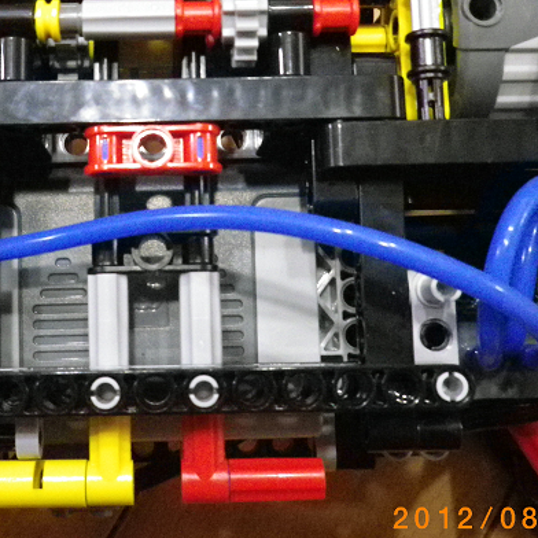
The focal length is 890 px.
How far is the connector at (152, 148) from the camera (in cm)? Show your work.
Edge pixels: (87, 151), (218, 148)
Actual span ≈ 2.2 cm
Span in the image = √((218 - 87)² + (151 - 148)²) = 131 px
Depth = focal length × actual span / span in the image = 890 × 2.2 / 131 = 14.9 cm
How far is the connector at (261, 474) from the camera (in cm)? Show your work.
Edge pixels: (180, 462), (323, 463)
Actual span ≈ 2.5 cm
Span in the image = √((323 - 180)² + (463 - 462)²) = 143 px
Depth = focal length × actual span / span in the image = 890 × 2.5 / 143 = 15.6 cm
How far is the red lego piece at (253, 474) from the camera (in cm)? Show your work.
Edge pixels: (181, 464), (322, 461)
Actual span ≈ 2.5 cm
Span in the image = √((322 - 181)² + (464 - 461)²) = 141 px
Depth = focal length × actual span / span in the image = 890 × 2.5 / 141 = 15.8 cm
